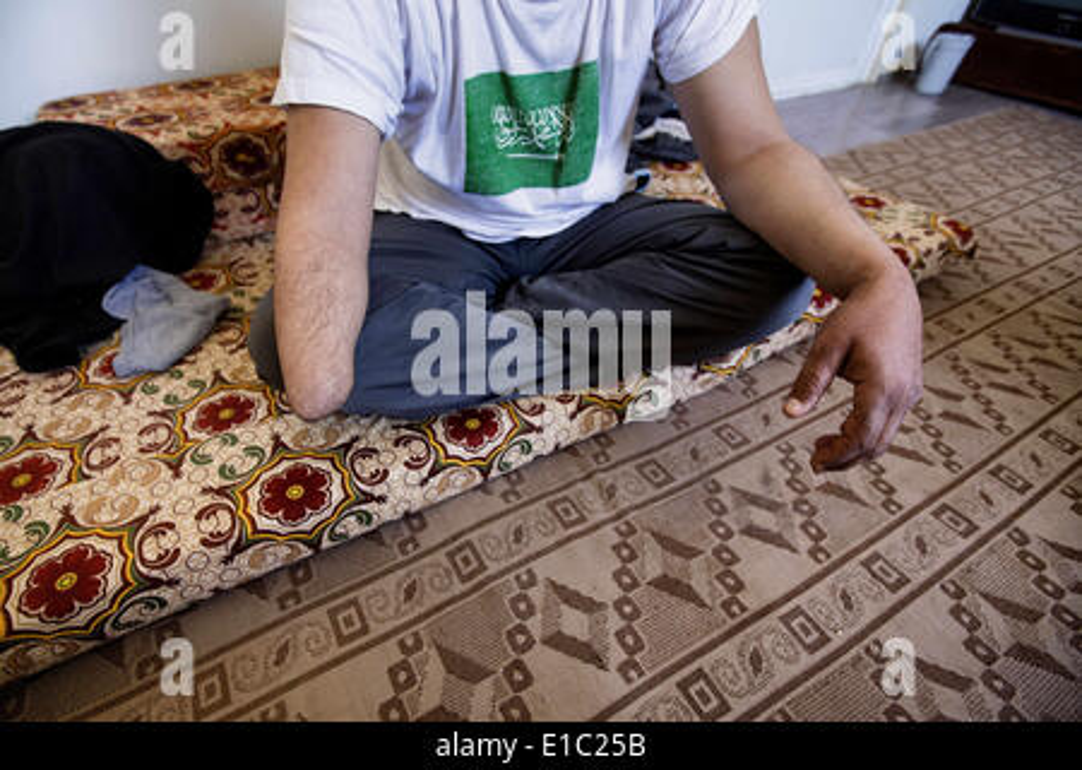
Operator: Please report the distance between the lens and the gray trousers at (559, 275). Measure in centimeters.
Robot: 81.2
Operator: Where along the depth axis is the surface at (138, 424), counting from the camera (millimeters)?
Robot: 776
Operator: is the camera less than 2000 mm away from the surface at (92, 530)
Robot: yes
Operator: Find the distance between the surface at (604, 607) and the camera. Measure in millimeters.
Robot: 730
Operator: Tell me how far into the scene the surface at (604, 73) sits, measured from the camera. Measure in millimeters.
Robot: 784
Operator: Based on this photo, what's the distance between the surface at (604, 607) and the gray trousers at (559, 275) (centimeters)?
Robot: 40.4
